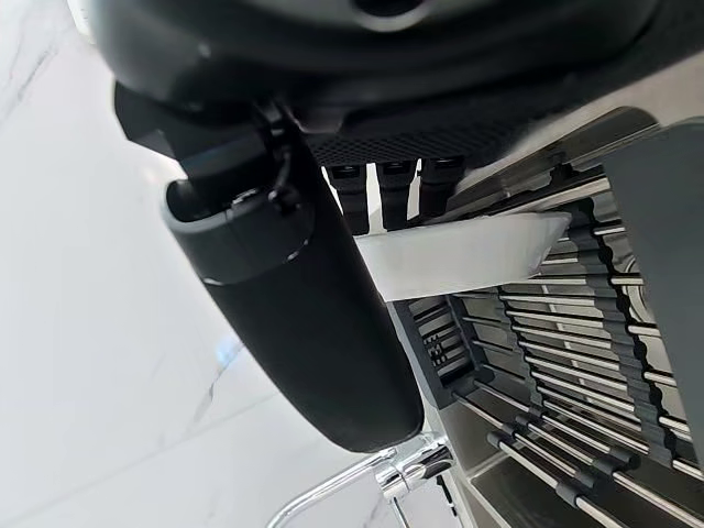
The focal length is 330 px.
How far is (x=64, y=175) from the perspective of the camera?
19.30 inches

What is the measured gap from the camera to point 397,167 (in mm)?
125

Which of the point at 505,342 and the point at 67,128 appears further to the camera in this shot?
the point at 67,128

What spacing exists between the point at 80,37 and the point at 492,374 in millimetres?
763

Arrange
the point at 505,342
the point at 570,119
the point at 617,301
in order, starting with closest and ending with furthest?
the point at 570,119, the point at 617,301, the point at 505,342

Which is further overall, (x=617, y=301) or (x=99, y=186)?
(x=99, y=186)

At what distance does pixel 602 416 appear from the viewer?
237mm

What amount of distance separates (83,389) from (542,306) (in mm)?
588

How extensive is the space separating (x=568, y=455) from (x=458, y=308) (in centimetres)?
16.0

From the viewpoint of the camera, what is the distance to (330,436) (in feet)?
0.284

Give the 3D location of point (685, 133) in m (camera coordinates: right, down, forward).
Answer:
(0.091, -0.038, 0.088)

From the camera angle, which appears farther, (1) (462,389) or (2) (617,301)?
(1) (462,389)

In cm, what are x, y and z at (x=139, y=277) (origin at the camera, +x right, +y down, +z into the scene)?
(-31.9, 0.7, 49.8)

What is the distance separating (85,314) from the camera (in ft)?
1.583

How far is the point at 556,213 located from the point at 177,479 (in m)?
0.588

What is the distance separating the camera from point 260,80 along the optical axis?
4.5 cm

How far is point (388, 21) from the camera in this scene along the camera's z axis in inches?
1.58

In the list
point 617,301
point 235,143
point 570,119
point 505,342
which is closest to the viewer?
point 235,143

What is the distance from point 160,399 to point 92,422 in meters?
0.090

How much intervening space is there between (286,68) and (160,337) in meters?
0.546

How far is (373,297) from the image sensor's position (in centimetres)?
7.0

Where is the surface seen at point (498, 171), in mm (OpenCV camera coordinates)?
(74, -51, 166)

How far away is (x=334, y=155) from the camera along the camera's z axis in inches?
3.00
